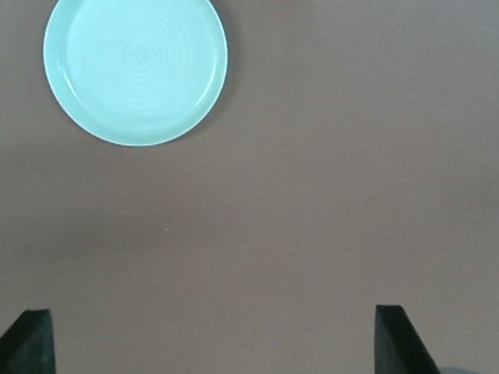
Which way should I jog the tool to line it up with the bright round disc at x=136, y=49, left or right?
Left, judging by the image.
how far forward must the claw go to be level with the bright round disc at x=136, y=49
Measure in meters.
About 0.40 meters along the axis.
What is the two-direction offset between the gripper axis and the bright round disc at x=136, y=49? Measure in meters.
Move the gripper 0.11 meters left and 0.09 meters up.
